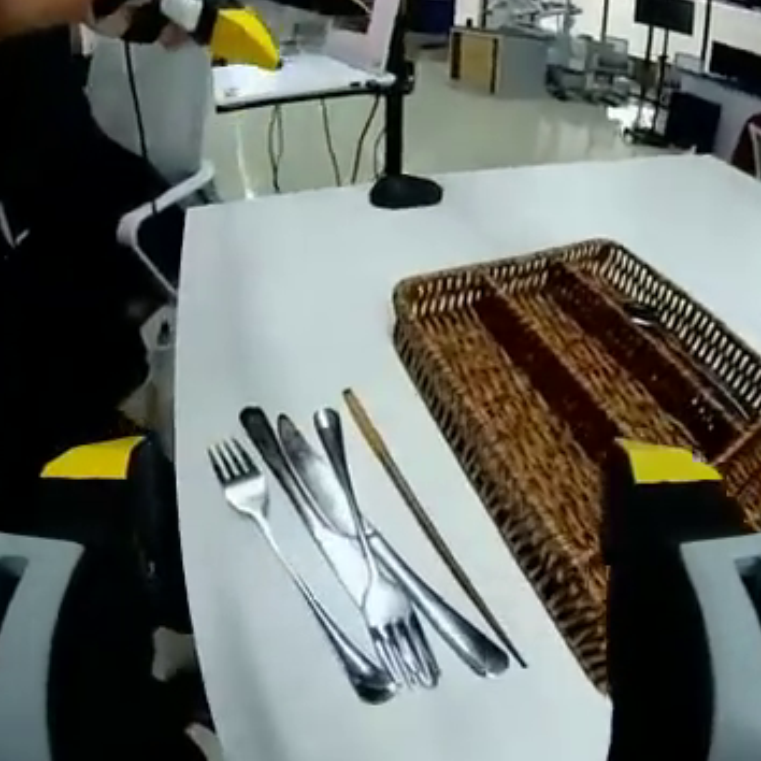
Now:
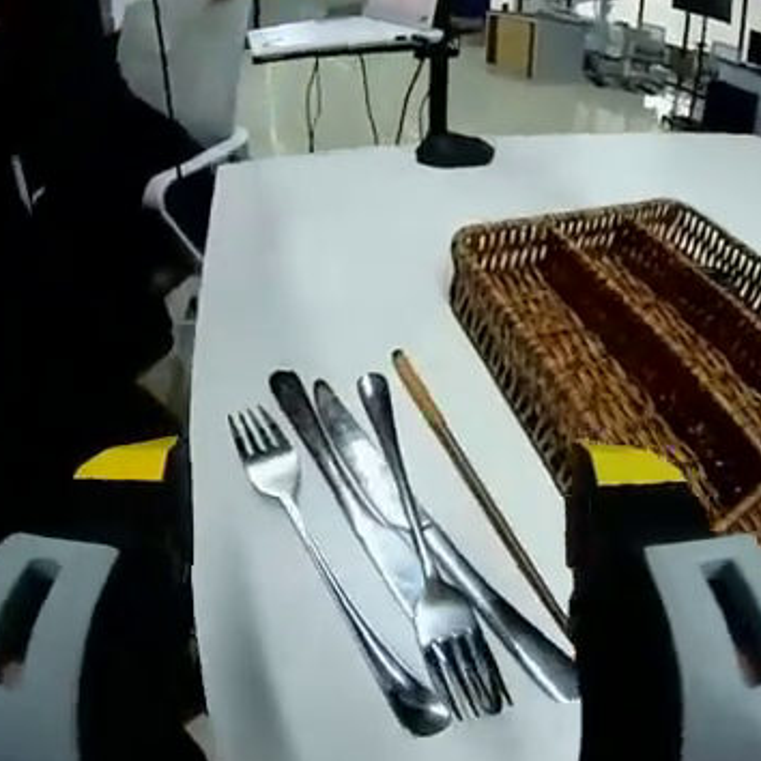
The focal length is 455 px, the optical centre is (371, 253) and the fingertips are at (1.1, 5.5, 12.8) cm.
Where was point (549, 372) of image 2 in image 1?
[468, 409]
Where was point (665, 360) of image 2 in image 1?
[580, 394]
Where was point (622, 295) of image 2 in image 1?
[543, 337]
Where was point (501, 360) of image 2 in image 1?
[435, 394]
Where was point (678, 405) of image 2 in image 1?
[592, 432]
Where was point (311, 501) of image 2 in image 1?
[278, 516]
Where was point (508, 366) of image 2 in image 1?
[441, 400]
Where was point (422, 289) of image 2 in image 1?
[369, 331]
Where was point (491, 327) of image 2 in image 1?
[425, 369]
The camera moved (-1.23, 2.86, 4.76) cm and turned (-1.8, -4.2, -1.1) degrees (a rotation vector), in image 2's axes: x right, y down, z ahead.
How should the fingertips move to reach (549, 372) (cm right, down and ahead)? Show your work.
Match in image 1: (468, 409)
Lens distortion: too large to triangulate
Depth ≈ 20.8 cm
Right of the camera ≈ 8.8 cm
Down from the camera ≈ 6.0 cm
Offset = (right, down, depth) − fingertips = (8.8, 6.0, 20.8) − (1.1, 5.5, 12.8) = (7.7, 0.5, 8.0) cm
Between the fingers? no
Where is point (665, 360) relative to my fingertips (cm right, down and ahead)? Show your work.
Match in image 1: (580, 394)
Lens distortion: too large to triangulate
Depth ≈ 22.0 cm
Right of the camera ≈ 17.1 cm
Down from the camera ≈ 6.3 cm
Offset = (right, down, depth) − fingertips = (17.1, 6.3, 22.0) − (1.1, 5.5, 12.8) = (16.0, 0.8, 9.2) cm
Between the fingers? no
